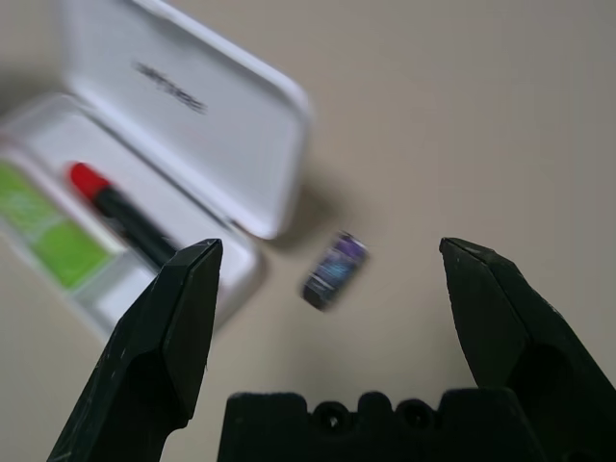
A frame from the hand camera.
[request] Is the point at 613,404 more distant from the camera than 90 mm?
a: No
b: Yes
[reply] a
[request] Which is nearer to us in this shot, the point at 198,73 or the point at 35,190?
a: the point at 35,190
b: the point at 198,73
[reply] b
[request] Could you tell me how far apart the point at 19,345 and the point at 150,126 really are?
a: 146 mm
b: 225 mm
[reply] a
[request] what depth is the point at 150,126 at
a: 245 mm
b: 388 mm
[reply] a
